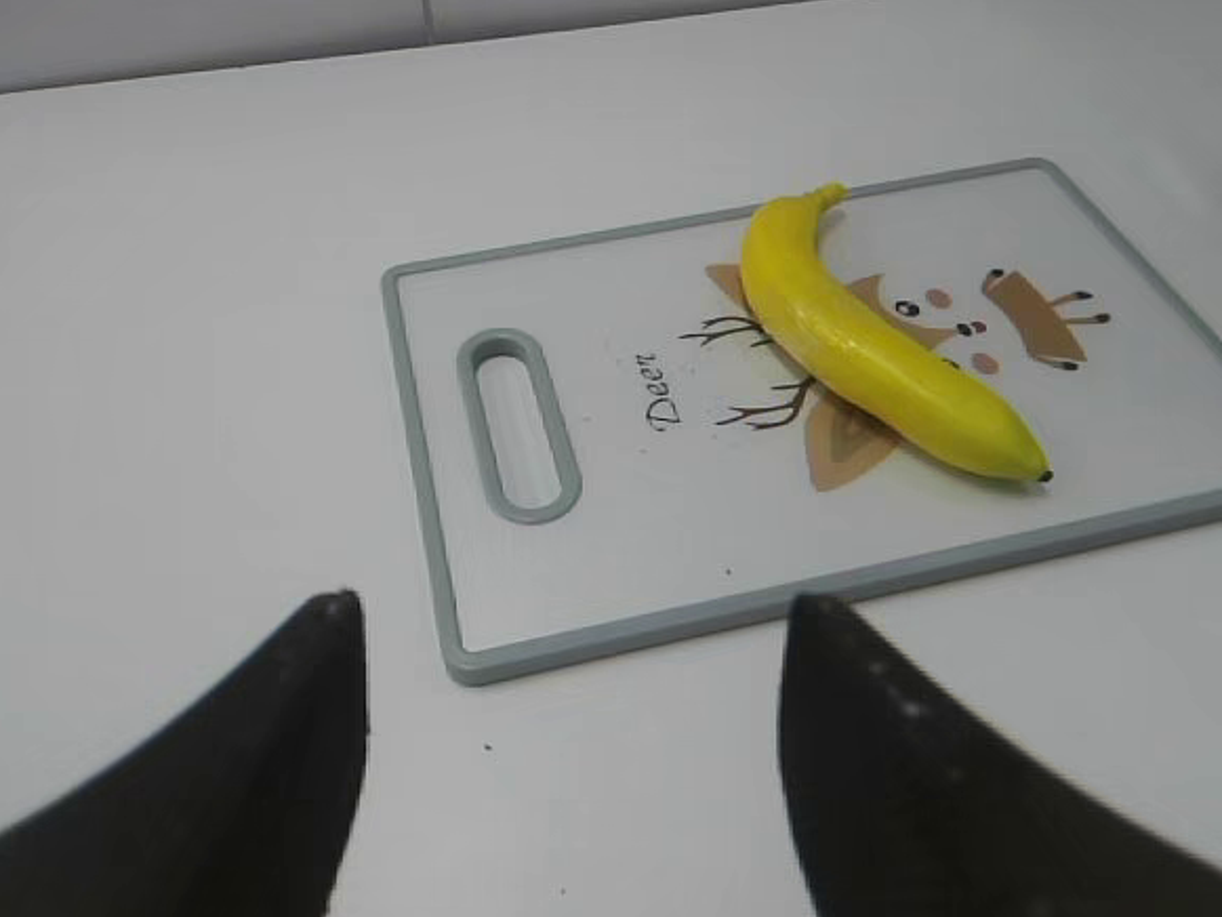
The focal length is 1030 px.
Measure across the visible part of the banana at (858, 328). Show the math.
True size ≈ 16.0 cm
Opposite edges: (763, 205), (970, 474)
Apparent size = √((970 − 763)² + (474 − 205)²) = 339 px
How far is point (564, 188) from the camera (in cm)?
57.1
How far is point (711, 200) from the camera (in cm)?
55.9
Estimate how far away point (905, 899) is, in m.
0.092
